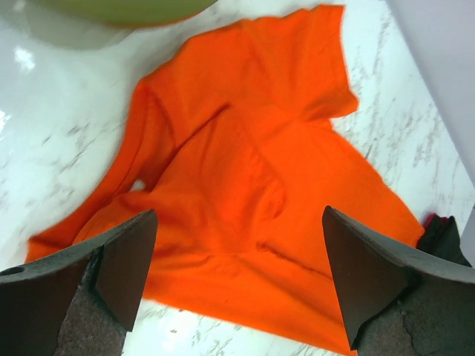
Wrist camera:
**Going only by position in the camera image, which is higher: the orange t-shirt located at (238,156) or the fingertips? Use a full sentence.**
The orange t-shirt located at (238,156) is higher in the camera image.

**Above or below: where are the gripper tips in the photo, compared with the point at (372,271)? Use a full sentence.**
In the photo, the gripper tips are above the point at (372,271).

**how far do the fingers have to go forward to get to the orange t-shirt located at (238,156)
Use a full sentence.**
Moving straight along its axis, the tool tip reaches the level of the orange t-shirt located at (238,156) after 15.4 cm.

